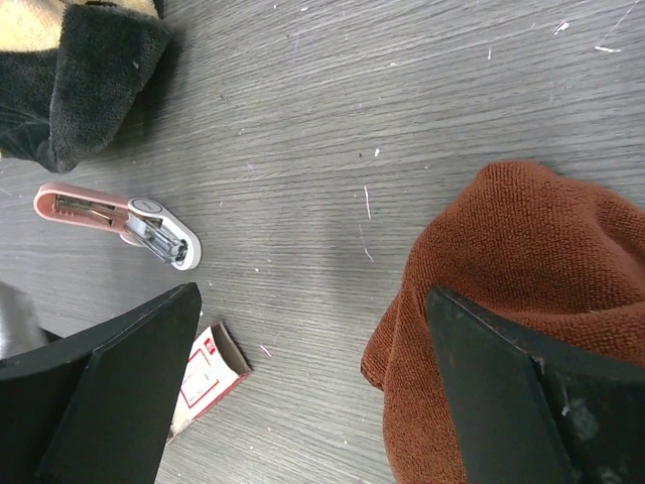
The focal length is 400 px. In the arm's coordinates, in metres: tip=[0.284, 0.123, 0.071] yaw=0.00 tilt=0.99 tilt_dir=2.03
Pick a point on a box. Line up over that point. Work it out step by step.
Box: pixel (218, 367)
Spot straight below the gripper: (379, 279)
Offset right in the image ≈ -0.108 m
Offset up in the image ≈ -0.062 m
Image right, in the arm's axes = (cos(yaw), sin(yaw)) = (cos(0.00), sin(0.00)) = (1.000, 0.000)
Image up, in the arm's axes = (-sin(yaw), cos(yaw)) = (0.000, 1.000)
Move = offset right × image right + offset up × image up = -0.108 × (1.000, 0.000) + (-0.062) × (0.000, 1.000) = (-0.108, -0.062) m
Target = tip + move = (0.284, 0.123) + (-0.108, -0.062) = (0.176, 0.061) m
Distance to move = √((-0.108)² + (-0.062)²) = 0.125 m
Already lined up (within 0.02 m)? 0.125 ≥ 0.02, so no
